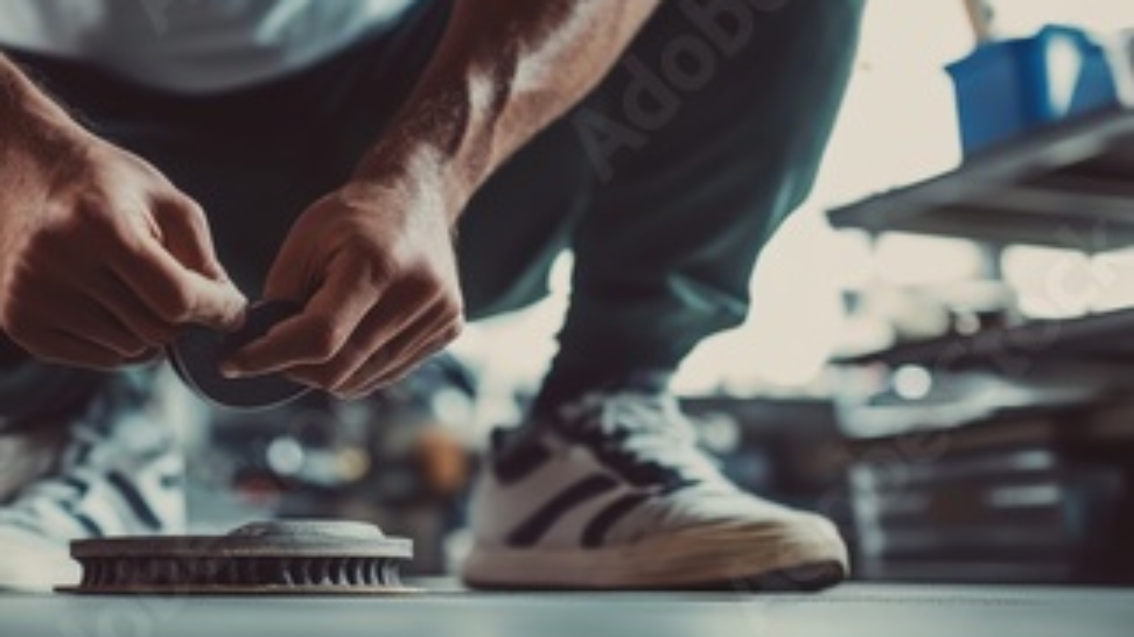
The distance between the lens and the white sneaker at (635, 509) is 1.56 m.
Along the optical axis, the blue container at (1030, 85) lies beyond the spot at pixel (75, 57) by 0.86 m.
In the real scene, the blue container at (1030, 85) and the brake component on floor at (246, 561) are separated by 1.64 m, point to point.
The distance separating the small metal part in hand at (218, 348) and the white sneaker at (635, 509) is roughly 0.38 m.
The z-distance from the camera to the brake component on floor at (246, 561) is 1.31 m.
The camera sees the small metal part in hand at a depth of 1.31 m.
The estimated distance from the spot at pixel (75, 57) to the spot at pixel (103, 218) is 0.57 m.
The spot at pixel (103, 218) appears at a camera distance of 1.26 m.
